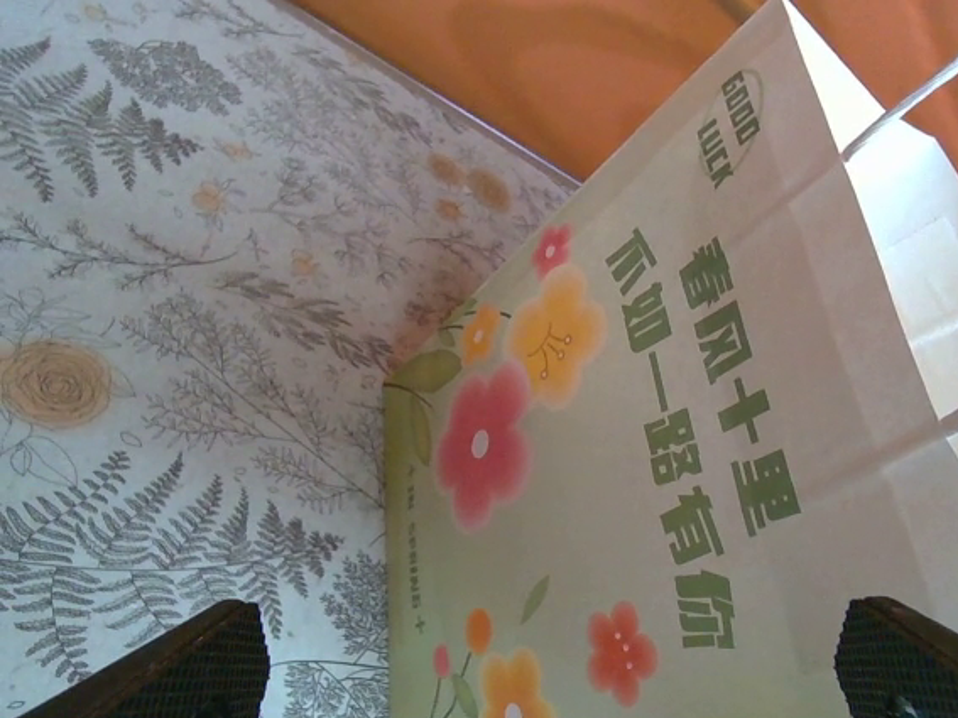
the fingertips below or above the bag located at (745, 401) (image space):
below
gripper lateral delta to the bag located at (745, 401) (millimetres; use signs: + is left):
-52
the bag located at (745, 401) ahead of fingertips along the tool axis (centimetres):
9
